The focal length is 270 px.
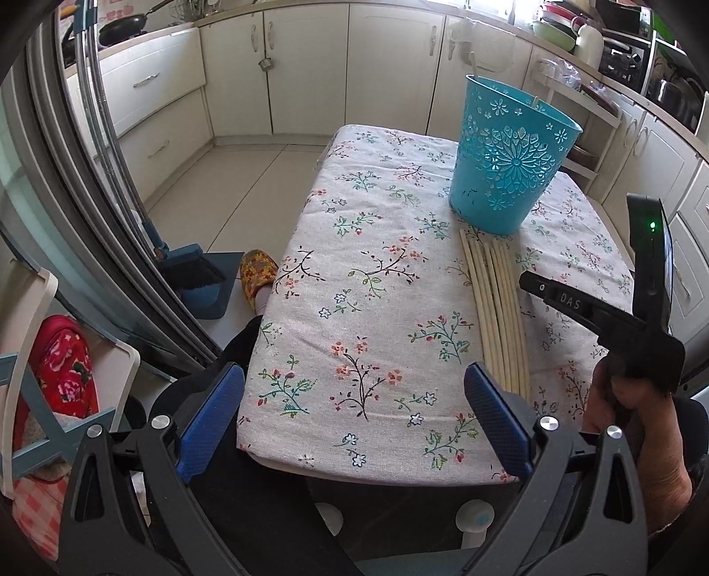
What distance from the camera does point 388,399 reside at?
0.171 m

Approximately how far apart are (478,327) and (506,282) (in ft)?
0.220

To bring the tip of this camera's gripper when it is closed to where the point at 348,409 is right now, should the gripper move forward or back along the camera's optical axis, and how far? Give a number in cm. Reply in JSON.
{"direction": "forward", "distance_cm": 3.4}

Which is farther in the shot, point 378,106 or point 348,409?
point 378,106

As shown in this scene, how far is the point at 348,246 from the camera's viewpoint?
0.830ft

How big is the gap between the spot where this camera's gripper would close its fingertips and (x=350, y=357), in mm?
59

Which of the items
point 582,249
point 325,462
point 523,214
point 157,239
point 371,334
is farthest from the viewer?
point 157,239

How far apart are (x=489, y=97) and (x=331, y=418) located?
0.937ft

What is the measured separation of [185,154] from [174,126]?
0.187 metres

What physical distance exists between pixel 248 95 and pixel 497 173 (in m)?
1.290

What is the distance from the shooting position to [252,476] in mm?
148

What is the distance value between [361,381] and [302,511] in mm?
119

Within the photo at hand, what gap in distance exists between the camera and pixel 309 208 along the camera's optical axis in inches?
11.02

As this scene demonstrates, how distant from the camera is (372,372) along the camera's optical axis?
0.182 m

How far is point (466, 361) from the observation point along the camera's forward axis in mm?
191

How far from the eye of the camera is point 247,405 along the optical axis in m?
0.160

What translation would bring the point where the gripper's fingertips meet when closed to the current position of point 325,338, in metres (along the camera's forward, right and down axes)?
(0.064, -0.020, 0.001)

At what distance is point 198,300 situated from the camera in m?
0.639

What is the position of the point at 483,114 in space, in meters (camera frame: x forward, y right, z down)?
(0.192, 0.119, -0.160)

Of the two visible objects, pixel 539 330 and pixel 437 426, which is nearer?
pixel 437 426

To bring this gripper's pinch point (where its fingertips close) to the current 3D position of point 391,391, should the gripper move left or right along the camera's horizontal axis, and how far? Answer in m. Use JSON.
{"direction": "right", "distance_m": 0.026}

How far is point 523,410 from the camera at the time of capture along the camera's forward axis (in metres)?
0.072

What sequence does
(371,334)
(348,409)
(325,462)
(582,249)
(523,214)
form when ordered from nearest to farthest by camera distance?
(325,462) < (348,409) < (371,334) < (523,214) < (582,249)

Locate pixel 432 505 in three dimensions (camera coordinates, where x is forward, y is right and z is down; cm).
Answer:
(43.9, 17.5, 47.8)

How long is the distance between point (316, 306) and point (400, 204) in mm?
158

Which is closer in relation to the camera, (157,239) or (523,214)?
(523,214)

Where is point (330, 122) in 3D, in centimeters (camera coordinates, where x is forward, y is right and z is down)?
(109.7, -10.7, -77.4)
